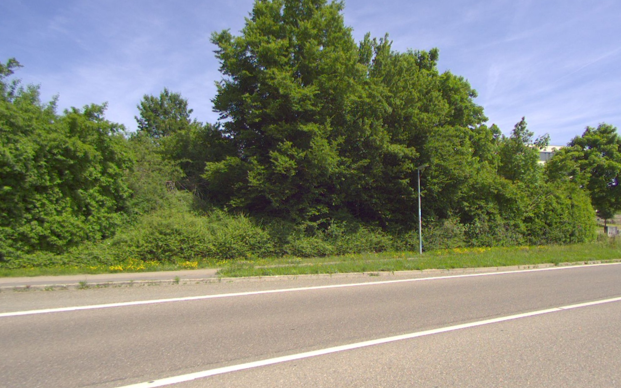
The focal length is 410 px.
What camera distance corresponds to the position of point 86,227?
42.7 feet

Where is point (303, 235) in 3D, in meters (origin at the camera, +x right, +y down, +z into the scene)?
(-0.31, 1.74, 18.02)

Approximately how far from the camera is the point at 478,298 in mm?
7948

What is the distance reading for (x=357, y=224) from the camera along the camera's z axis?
19771mm

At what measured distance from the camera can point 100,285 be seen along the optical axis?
28.5 feet

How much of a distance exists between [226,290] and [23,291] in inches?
161

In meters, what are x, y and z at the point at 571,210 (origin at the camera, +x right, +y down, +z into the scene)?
(18.01, 1.12, 29.41)

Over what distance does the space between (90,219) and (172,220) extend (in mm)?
2590

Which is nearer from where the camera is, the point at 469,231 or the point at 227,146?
the point at 227,146

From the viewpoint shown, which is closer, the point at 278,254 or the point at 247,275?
the point at 247,275

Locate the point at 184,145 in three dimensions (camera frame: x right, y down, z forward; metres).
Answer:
(-6.13, -2.26, 20.03)

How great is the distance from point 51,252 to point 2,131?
354 cm

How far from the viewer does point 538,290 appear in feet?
29.1

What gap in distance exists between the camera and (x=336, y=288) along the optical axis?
864 cm

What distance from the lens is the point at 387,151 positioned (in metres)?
20.7

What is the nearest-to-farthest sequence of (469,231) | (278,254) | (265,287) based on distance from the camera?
(265,287) → (278,254) → (469,231)

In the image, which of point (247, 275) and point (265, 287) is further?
point (247, 275)

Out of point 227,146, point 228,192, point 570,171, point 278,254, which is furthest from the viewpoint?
point 570,171

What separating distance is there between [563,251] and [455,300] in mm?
11833

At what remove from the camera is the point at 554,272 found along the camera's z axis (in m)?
11.9

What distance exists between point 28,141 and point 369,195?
14.1 meters

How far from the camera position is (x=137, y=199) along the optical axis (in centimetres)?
1615

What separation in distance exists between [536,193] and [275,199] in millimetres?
19724
